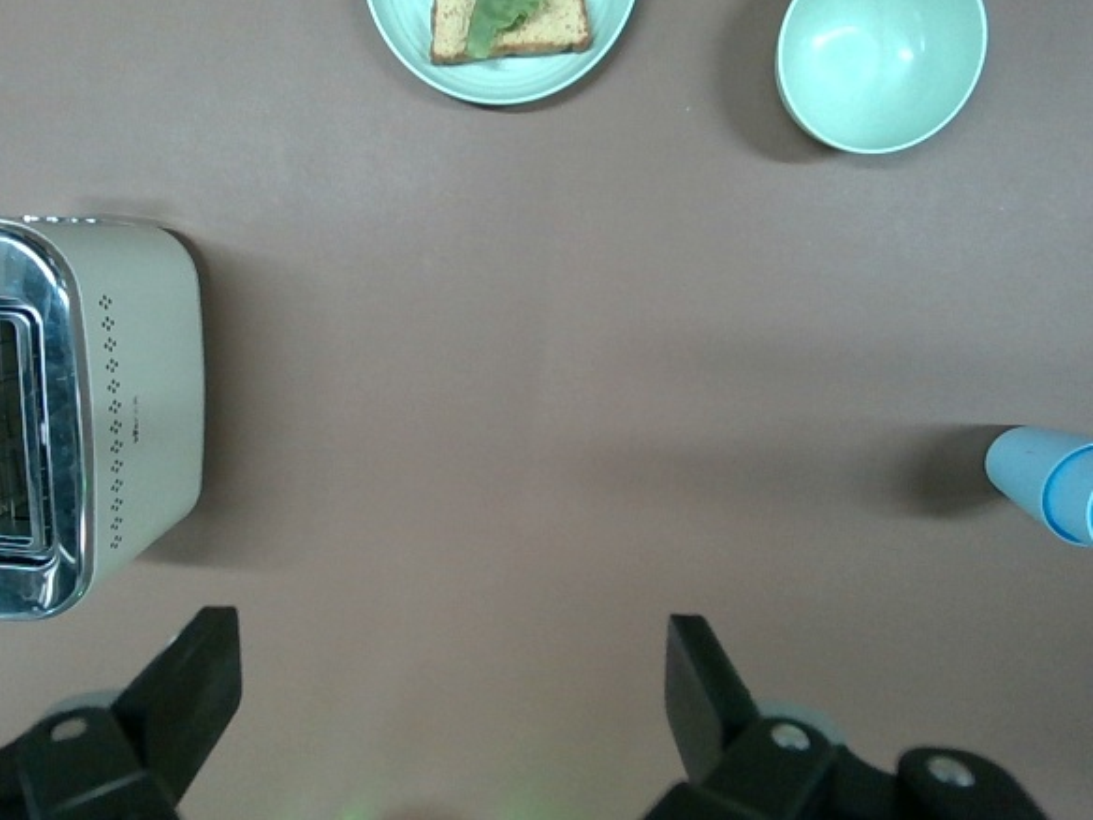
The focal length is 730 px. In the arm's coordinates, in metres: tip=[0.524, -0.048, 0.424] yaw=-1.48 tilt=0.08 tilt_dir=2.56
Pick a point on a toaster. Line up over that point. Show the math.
Toaster: pixel (58, 324)
Going straight down, the gripper lands at: (515, 374)
Gap right in the picture ≈ -0.261 m
Gap up in the picture ≈ 0.058 m
Picture right, in the arm's axes = (cos(yaw), sin(yaw)) = (cos(-1.48), sin(-1.48)) = (0.091, -0.996)
Picture up, in the arm's axes = (-sin(yaw), cos(yaw)) = (0.996, 0.091)
Move = gap right × picture right + gap up × picture up = -0.261 × (0.091, -0.996) + 0.058 × (0.996, 0.091) = (0.034, 0.265) m
Goal = tip + move = (0.524, -0.048) + (0.034, 0.265) = (0.558, 0.217) m
Length of the move = √(0.034² + 0.265²) = 0.267 m
Lined up already (within 0.02 m)? 0.267 ≥ 0.02, so no
